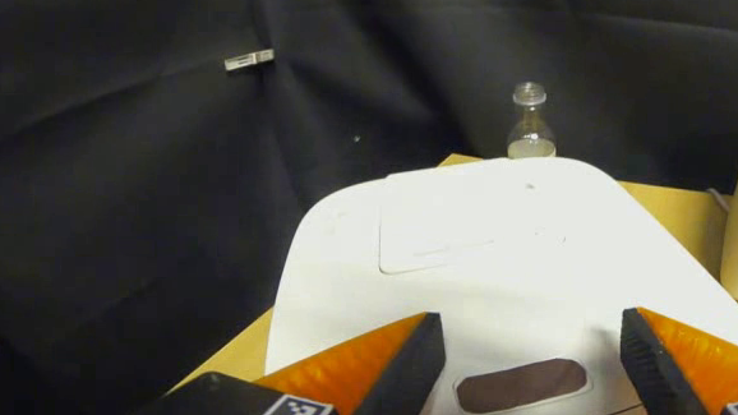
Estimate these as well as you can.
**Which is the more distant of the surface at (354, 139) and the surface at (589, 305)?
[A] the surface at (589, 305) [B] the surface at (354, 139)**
B

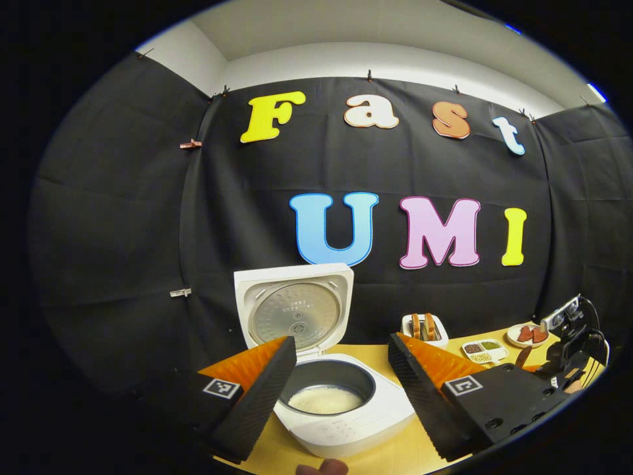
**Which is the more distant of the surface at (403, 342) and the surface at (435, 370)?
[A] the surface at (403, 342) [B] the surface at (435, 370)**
A

